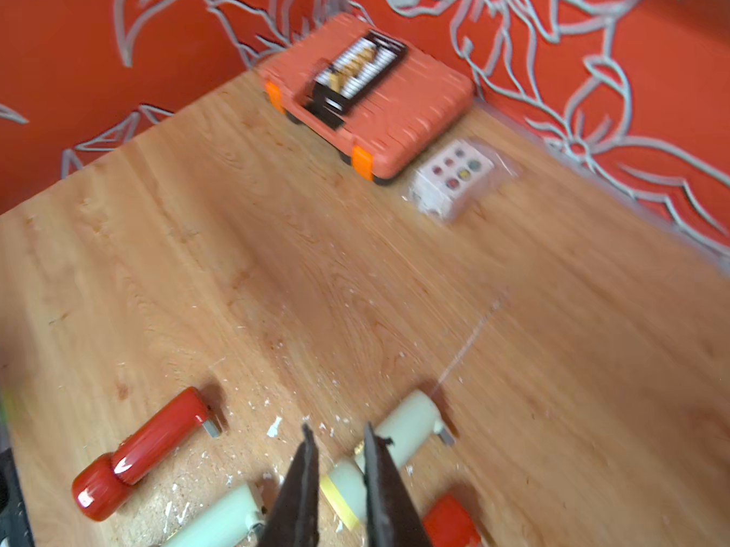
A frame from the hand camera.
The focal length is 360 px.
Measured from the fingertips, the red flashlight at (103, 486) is 13.4 in away.
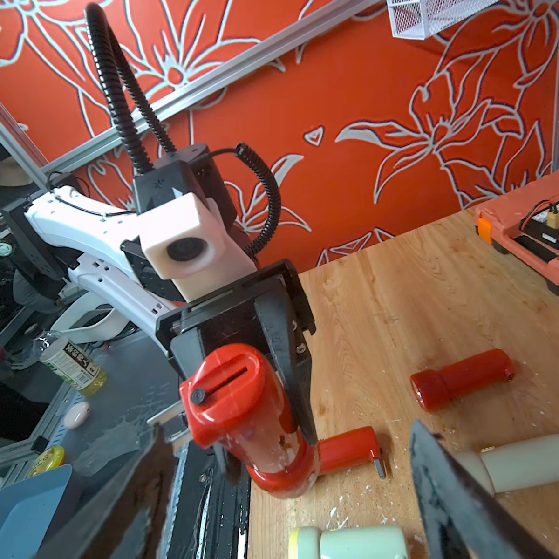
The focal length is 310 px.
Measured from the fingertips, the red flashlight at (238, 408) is 1.2 in away.
